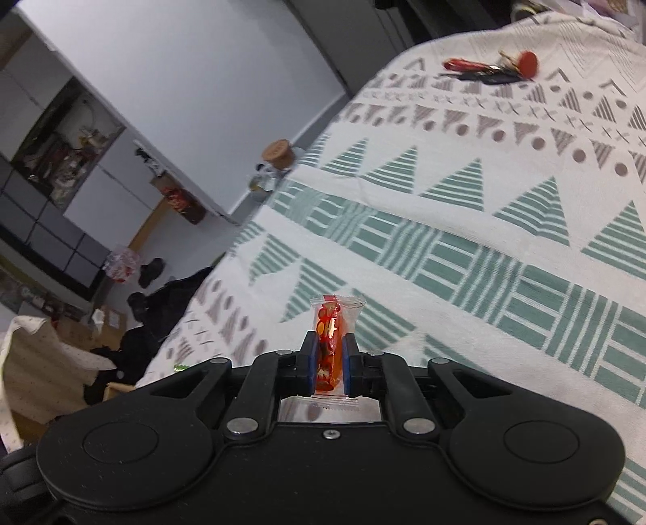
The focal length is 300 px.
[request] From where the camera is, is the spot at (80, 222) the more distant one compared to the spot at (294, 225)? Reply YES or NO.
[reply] YES
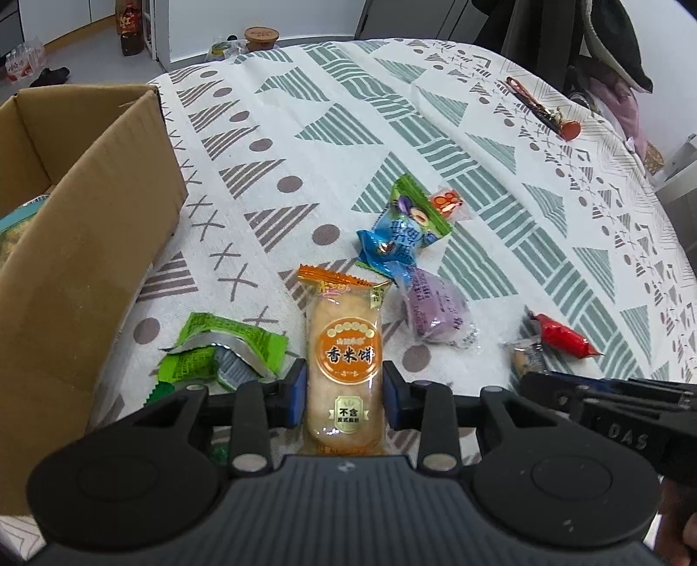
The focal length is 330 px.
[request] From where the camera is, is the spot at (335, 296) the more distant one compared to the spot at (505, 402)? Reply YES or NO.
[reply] YES
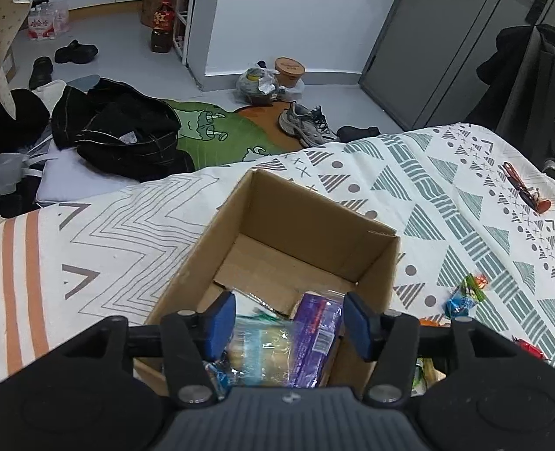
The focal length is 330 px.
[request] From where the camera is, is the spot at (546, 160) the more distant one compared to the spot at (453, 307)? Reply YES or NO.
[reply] YES
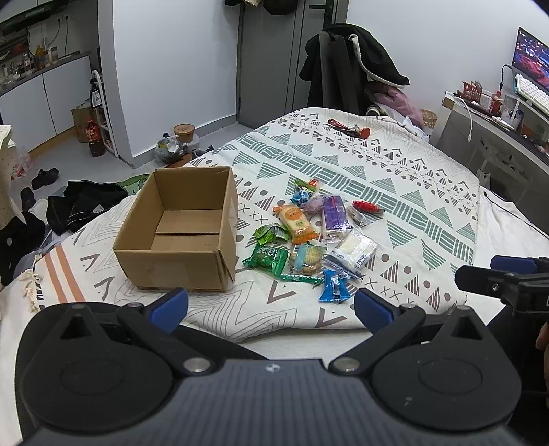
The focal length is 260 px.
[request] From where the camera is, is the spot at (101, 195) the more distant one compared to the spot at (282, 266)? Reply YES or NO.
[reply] YES
